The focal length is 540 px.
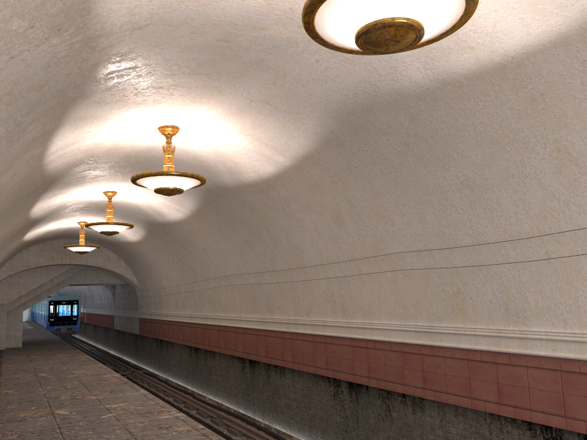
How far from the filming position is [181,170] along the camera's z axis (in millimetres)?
9582

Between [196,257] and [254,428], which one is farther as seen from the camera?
[196,257]

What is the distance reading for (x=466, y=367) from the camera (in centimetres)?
631

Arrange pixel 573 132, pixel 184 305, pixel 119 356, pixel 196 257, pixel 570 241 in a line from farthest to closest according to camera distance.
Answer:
1. pixel 119 356
2. pixel 184 305
3. pixel 196 257
4. pixel 570 241
5. pixel 573 132

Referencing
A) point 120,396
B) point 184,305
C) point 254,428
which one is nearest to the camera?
point 120,396

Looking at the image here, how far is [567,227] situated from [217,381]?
35.2 feet

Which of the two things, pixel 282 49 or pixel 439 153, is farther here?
pixel 439 153

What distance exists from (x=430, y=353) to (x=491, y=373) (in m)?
0.96

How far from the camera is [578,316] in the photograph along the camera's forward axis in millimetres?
5094

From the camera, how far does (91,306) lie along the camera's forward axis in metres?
33.8

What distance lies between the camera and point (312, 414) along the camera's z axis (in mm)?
9586

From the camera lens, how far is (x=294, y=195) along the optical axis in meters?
8.46

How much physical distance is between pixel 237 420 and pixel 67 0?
30.5 feet

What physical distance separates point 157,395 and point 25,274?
8.12 metres

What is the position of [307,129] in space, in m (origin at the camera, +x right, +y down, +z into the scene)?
(0.18, -1.13, 6.75)

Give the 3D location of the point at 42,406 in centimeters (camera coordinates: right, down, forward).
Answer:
(-407, 302, 870)

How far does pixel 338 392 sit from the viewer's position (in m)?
8.87

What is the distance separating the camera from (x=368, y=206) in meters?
7.28

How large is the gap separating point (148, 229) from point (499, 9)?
1242 cm

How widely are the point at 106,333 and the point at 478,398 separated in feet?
86.4

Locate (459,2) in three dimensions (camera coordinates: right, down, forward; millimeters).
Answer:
(918, -1202, 3006)

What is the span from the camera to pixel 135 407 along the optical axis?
8.38 meters

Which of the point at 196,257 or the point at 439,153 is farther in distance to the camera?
the point at 196,257
